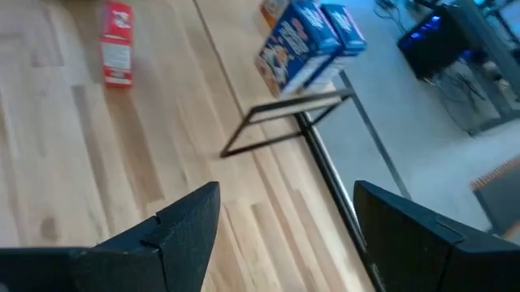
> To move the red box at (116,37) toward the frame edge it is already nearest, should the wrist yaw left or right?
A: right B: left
A
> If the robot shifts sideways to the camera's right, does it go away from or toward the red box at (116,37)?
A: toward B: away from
B
